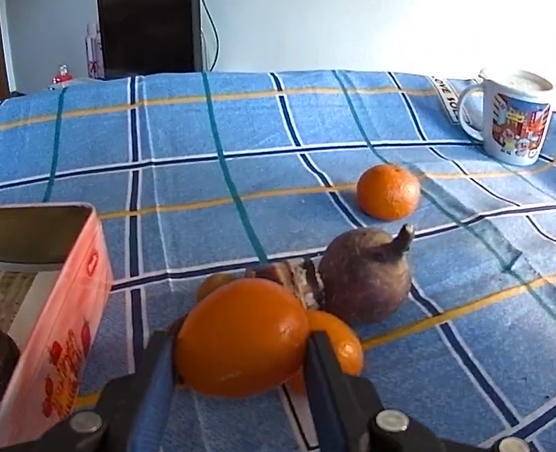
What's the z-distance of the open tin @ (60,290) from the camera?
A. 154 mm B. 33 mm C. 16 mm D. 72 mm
A
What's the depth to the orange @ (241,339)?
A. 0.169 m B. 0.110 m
B
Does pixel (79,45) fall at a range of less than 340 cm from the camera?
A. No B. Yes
B
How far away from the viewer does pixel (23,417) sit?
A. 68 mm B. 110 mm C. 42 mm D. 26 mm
B
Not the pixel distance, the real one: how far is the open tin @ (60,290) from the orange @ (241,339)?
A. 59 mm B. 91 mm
B
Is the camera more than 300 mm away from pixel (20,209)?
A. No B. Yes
A
